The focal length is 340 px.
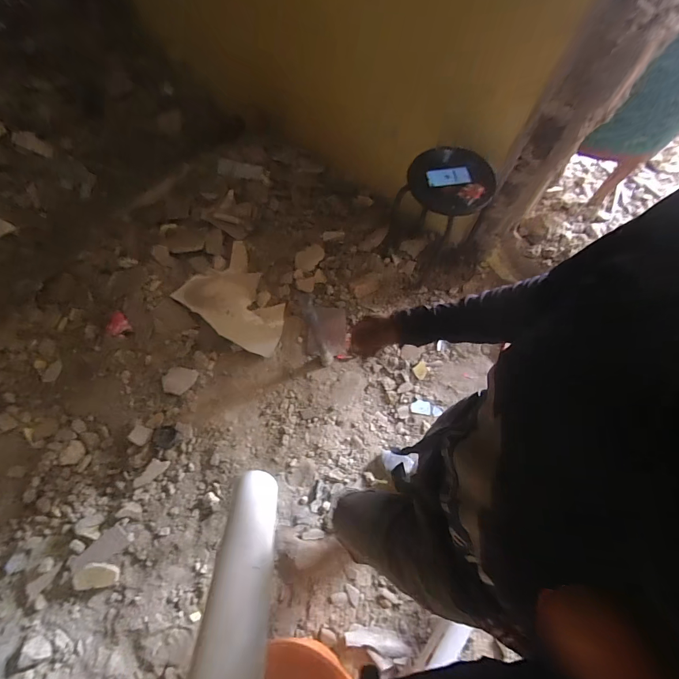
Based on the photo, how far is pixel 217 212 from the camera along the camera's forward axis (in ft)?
5.657

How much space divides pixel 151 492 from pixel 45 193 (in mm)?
1687

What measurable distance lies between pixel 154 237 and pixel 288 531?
4.694 feet

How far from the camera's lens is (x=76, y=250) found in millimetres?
1994

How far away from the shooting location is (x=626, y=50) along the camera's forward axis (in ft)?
2.751

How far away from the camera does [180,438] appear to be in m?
1.393

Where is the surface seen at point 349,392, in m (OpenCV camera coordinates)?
(0.041, 0.231, 1.483)

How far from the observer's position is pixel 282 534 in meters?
1.275

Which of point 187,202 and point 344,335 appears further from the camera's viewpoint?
point 187,202

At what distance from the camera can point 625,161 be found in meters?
1.395

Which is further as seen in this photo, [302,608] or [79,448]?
[79,448]

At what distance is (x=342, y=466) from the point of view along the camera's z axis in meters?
1.390

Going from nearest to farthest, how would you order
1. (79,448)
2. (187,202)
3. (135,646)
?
(135,646) → (79,448) → (187,202)

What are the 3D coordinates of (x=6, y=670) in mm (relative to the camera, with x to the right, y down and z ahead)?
(-1133, 1126, 1131)

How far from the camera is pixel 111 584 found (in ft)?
3.960

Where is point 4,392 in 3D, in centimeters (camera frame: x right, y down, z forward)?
(-147.9, 23.6, 148.7)

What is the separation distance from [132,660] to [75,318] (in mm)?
1353

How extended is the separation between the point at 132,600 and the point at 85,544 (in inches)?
10.72

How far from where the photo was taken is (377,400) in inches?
58.58

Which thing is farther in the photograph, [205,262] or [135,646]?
[205,262]

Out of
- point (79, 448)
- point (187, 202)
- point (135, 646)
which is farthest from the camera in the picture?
point (187, 202)

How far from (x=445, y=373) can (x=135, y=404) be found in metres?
1.363

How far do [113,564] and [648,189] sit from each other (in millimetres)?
2821
